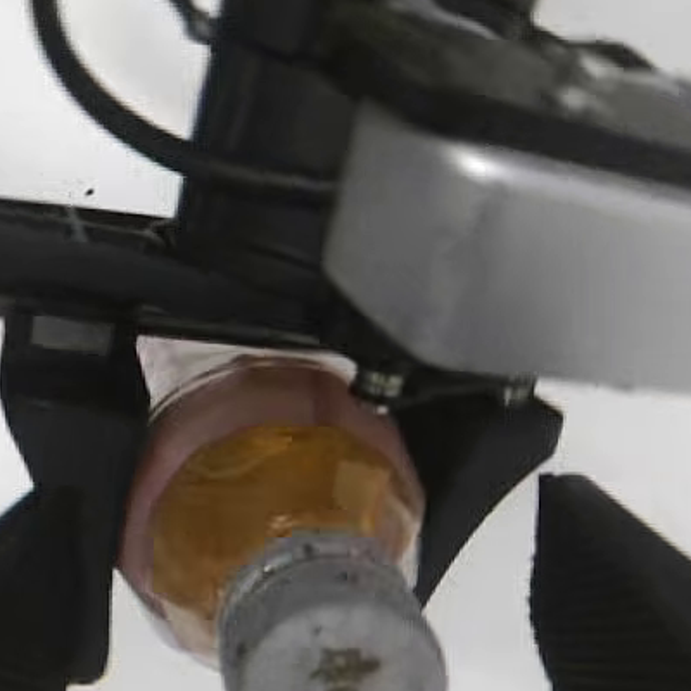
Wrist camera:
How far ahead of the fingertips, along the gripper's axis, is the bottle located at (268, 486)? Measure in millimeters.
23 millimeters
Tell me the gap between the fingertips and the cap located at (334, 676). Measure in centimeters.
1.8 centimeters
